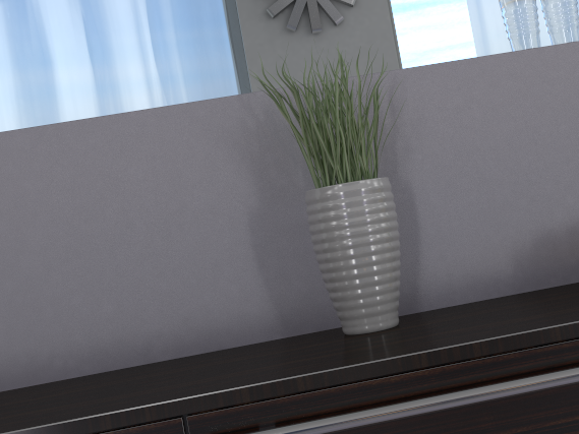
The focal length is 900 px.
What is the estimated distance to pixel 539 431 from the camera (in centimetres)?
116

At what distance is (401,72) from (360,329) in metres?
0.49

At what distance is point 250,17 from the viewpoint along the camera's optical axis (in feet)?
14.9

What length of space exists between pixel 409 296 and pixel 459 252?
122 millimetres

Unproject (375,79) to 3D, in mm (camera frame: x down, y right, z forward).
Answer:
(-253, 159, 1645)

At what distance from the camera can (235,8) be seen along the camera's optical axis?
15.7ft

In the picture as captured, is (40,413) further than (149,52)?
No

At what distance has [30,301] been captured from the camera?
1.62 metres

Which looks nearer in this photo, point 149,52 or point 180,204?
point 180,204

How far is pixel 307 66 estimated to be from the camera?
4.53 metres

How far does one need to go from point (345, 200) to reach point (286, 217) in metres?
0.22

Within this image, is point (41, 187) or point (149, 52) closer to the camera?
point (41, 187)

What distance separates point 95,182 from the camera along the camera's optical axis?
5.34ft

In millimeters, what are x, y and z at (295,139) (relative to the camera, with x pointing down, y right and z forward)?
(-130, 11, 1520)

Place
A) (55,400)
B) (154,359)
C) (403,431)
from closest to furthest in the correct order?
(403,431)
(55,400)
(154,359)

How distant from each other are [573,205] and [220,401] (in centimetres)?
83

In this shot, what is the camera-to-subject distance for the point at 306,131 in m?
1.47

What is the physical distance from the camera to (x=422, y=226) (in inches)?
64.5

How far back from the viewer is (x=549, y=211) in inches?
64.8

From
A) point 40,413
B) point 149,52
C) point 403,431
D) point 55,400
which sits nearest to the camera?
point 403,431

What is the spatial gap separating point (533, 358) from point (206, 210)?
0.69 meters

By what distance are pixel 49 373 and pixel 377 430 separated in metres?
0.70

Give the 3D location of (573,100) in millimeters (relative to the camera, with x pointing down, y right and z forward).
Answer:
(-220, 533, 1652)
